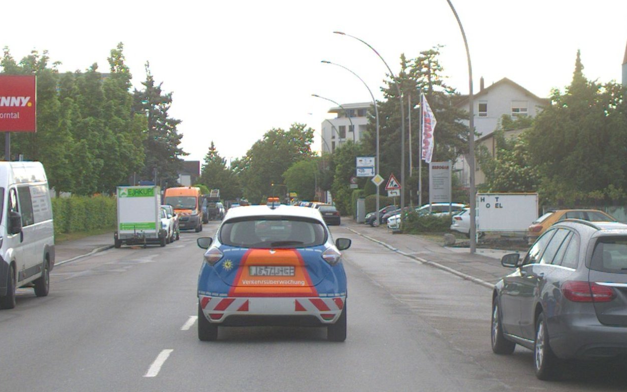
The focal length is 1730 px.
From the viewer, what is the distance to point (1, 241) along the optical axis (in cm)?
2743

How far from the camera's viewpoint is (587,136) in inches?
2614

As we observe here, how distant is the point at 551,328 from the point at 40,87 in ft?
157

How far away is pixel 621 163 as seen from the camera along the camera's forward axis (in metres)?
65.7

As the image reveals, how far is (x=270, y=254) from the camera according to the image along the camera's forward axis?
18.7 m

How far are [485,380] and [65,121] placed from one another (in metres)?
54.6

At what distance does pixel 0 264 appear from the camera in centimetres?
2721

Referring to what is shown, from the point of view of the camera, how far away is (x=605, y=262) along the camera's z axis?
49.0 ft

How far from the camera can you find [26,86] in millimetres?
61851

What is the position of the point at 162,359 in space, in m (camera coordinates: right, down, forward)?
(-1.60, 1.72, 18.24)

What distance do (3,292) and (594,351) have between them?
14.4 meters

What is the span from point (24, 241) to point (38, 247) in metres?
1.13

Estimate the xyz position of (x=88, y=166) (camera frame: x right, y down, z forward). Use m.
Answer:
(-9.90, -1.31, 75.96)

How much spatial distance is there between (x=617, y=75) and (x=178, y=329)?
48472 mm

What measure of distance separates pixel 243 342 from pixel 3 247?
9367 millimetres

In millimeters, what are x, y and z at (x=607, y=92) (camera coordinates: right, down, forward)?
(11390, -3975, 67003)

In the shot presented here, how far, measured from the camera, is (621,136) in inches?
2657

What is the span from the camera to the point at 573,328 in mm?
14759
